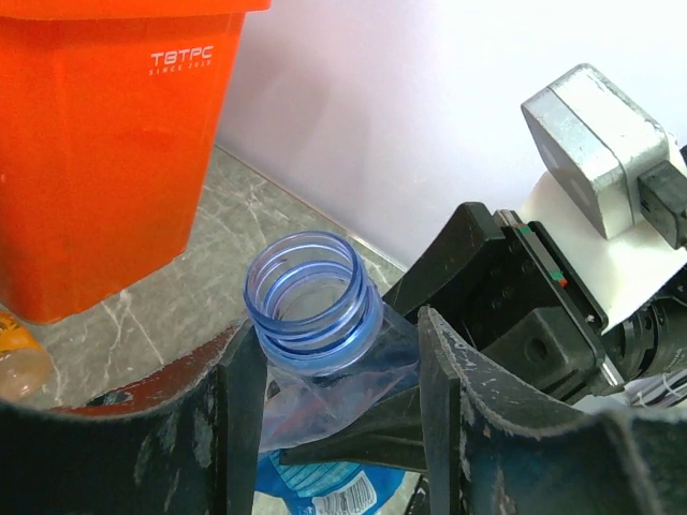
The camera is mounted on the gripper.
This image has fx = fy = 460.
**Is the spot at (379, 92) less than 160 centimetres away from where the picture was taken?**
Yes

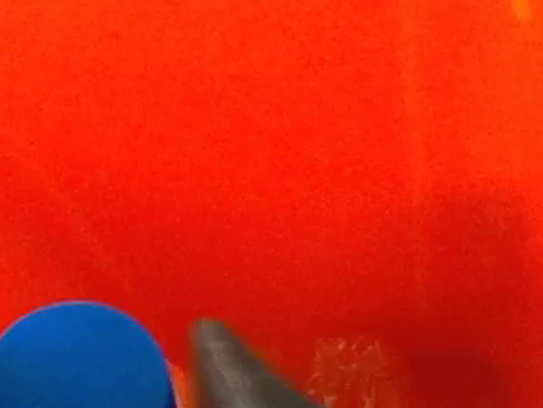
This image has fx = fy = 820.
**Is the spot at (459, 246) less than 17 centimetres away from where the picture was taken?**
No

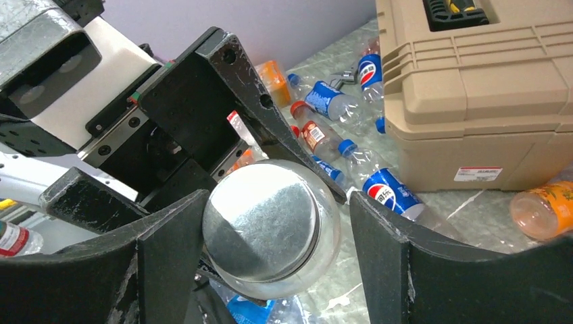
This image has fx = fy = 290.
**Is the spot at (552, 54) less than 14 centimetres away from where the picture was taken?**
No

